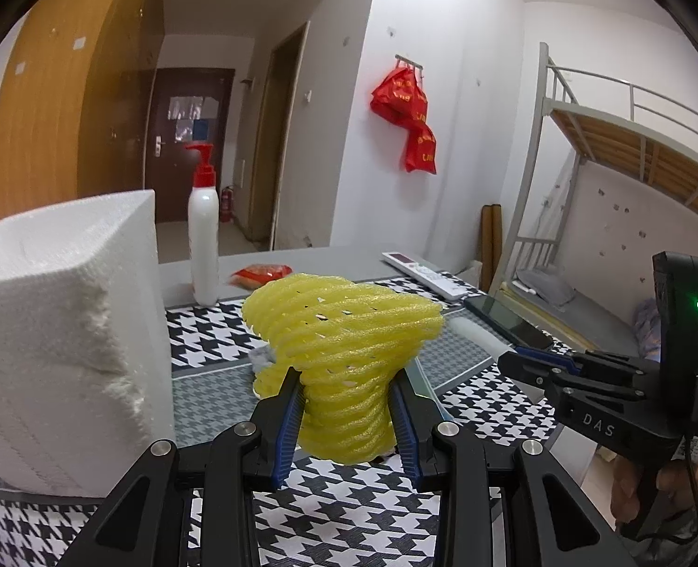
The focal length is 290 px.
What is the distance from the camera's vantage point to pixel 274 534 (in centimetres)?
11.9

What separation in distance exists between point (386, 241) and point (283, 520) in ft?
5.383

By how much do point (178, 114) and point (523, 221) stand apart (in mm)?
3877

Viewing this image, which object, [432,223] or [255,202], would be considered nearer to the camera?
[432,223]

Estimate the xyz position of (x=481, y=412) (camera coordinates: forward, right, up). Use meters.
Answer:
(0.242, 0.131, -0.125)

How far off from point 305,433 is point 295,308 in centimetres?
5.1

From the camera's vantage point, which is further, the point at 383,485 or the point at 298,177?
the point at 298,177

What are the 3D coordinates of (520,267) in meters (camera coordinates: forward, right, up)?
(1.569, 1.066, 0.112)

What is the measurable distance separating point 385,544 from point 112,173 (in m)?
2.701

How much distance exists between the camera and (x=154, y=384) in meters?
0.140

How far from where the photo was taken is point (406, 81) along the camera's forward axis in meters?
1.185

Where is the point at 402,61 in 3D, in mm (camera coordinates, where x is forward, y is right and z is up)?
(1195, 291, 1206)

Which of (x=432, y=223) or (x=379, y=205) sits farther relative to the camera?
(x=432, y=223)

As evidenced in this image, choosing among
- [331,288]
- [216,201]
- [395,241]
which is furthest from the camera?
[395,241]

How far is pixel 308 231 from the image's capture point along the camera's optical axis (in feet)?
5.583

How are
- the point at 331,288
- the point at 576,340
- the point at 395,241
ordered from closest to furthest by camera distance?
1. the point at 331,288
2. the point at 576,340
3. the point at 395,241

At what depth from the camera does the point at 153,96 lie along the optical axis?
2312 millimetres

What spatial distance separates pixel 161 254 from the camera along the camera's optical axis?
7.310 feet

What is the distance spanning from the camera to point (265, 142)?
2405mm

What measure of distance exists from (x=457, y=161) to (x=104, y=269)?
2014 mm

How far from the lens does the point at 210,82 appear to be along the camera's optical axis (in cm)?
262.1

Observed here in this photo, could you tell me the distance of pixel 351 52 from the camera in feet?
3.748

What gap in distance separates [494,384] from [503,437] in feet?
0.259
